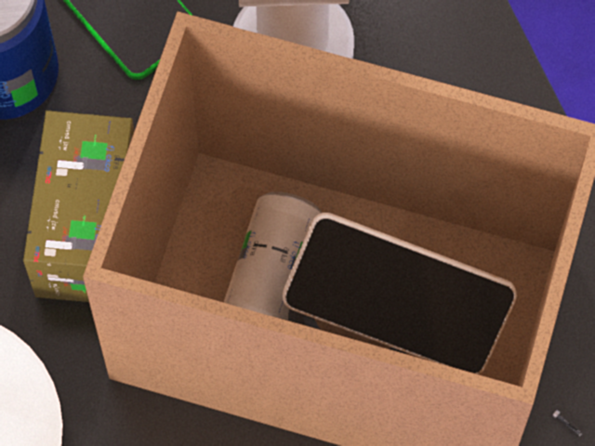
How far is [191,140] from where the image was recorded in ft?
5.37

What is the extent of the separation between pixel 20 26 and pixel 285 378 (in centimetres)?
32.5

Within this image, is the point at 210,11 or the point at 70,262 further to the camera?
the point at 210,11

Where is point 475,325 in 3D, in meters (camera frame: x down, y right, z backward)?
(0.072, 0.125, -1.537)

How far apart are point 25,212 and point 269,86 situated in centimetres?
24.8

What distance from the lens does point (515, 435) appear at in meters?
1.46

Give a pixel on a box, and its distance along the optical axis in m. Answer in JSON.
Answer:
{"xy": [72, 198], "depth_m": 1.589}

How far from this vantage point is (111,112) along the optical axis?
170.1 centimetres

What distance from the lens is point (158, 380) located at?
1.59 metres

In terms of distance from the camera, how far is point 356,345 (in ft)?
4.60

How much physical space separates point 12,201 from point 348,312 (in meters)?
0.30

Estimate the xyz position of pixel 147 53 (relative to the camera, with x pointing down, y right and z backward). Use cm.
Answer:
(-13.2, -11.7, -171.1)

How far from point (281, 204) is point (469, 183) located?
5.52 inches

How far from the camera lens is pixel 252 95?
5.104 ft

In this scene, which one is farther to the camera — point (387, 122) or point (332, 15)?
point (332, 15)

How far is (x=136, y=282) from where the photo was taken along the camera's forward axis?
141.6cm

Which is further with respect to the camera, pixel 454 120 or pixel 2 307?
pixel 2 307

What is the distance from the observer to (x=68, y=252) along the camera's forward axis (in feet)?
5.16
